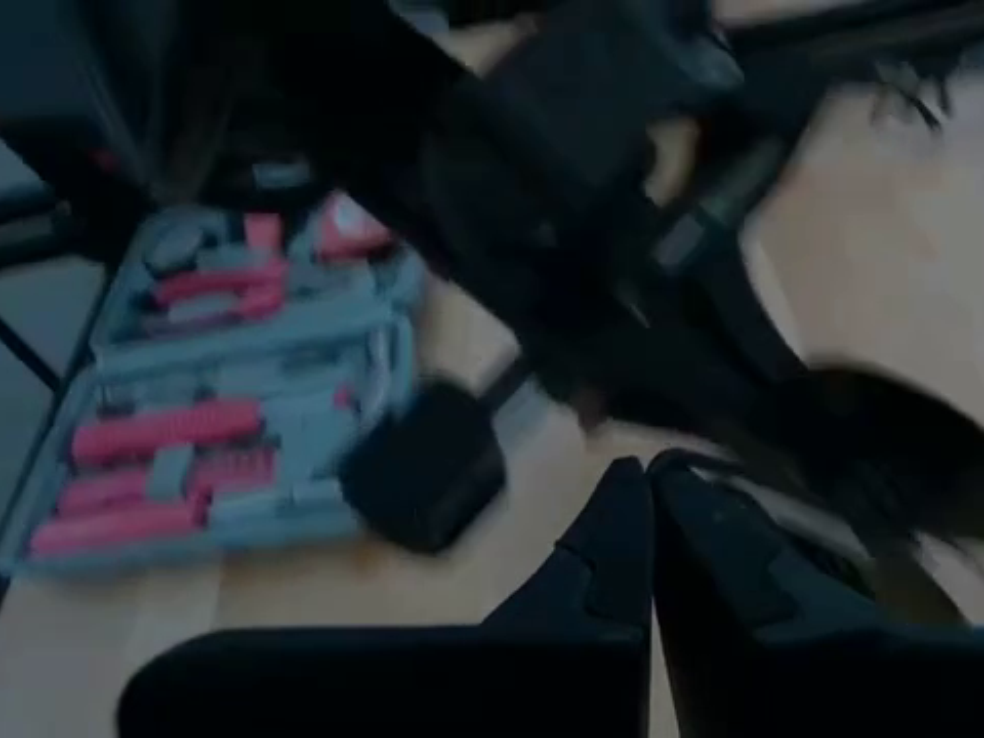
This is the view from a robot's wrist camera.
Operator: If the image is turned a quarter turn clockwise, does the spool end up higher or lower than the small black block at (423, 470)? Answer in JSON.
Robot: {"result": "lower"}
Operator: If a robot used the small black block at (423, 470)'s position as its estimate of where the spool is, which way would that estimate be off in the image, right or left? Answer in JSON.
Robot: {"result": "left"}
